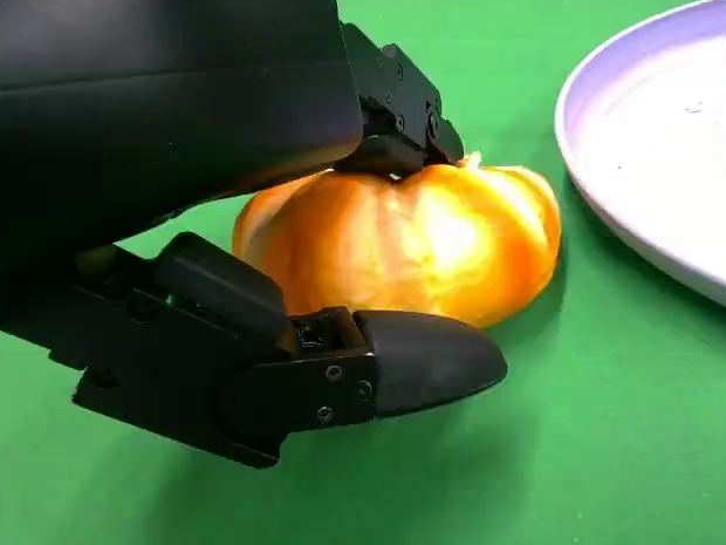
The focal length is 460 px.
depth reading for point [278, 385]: 3.0 inches
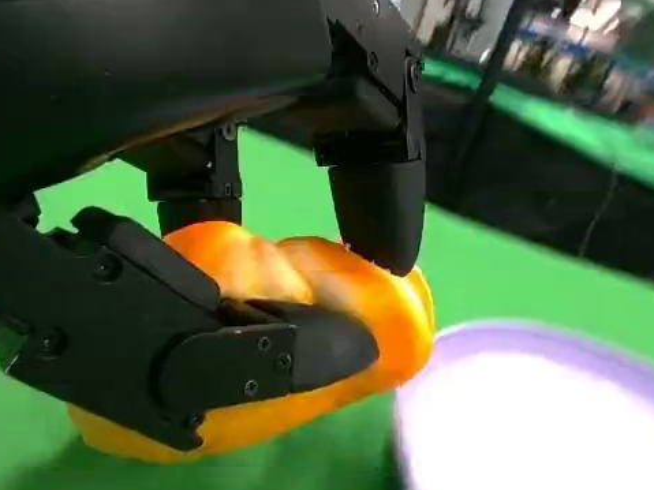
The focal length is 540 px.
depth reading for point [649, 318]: 16.5 inches
